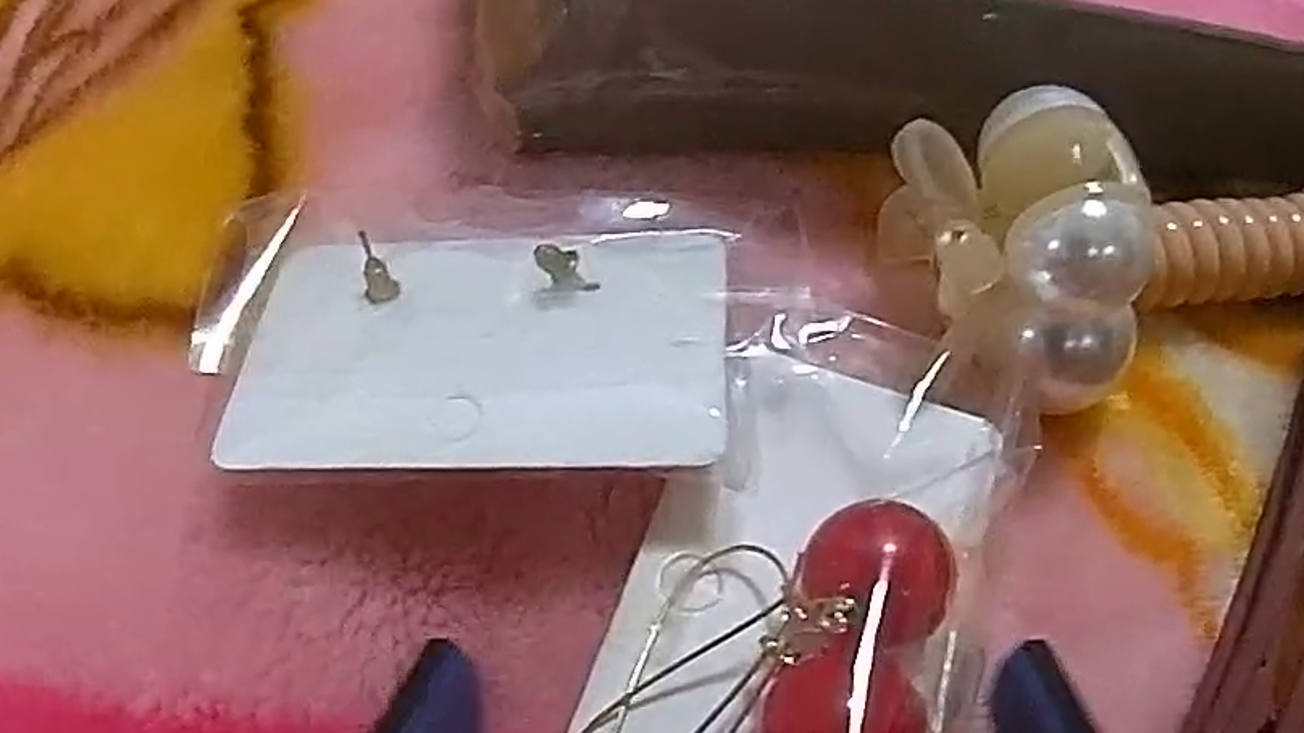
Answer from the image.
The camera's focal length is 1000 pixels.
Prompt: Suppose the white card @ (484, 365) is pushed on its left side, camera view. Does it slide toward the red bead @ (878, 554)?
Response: Yes

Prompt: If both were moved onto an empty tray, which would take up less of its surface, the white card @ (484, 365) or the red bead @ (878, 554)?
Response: The red bead

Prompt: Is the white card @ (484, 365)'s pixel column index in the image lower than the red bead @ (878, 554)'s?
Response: Yes

